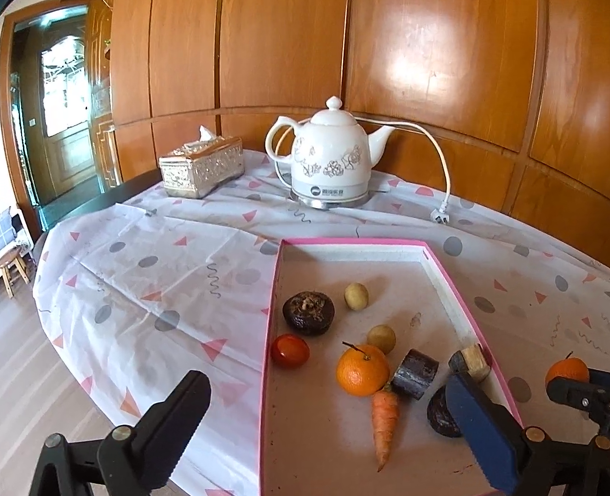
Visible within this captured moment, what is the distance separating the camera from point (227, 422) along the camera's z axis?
0.583ft

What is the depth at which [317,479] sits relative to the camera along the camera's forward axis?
5.47 inches

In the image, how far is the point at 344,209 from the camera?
1.565ft

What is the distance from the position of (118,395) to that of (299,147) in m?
0.45

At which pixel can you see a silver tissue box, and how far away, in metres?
[200,166], 0.537 metres

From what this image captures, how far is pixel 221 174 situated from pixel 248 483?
0.58 metres

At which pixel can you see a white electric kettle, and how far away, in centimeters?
(330, 158), 45.3 centimeters

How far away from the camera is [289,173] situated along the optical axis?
597mm

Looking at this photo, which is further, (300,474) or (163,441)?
(300,474)

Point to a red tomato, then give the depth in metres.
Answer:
[288, 350], 0.209 metres

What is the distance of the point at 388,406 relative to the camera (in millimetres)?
167

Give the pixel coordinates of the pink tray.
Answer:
(270, 336)

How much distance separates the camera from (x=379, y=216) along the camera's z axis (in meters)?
0.44

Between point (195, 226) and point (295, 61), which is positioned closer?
point (195, 226)

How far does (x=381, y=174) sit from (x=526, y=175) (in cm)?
30.9

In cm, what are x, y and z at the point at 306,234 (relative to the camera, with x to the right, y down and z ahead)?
(0.2, -1.9, 40.6)

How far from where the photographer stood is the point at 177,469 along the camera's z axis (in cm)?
15.1

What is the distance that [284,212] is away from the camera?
0.46 meters

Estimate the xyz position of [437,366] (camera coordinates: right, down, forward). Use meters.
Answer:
(0.097, 0.085, 0.179)

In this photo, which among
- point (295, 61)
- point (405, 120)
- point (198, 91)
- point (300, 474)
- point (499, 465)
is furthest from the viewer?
point (198, 91)

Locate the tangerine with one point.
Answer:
(567, 369)

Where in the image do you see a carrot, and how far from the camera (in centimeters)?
(385, 422), 16.1 centimeters

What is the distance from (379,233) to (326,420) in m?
0.28
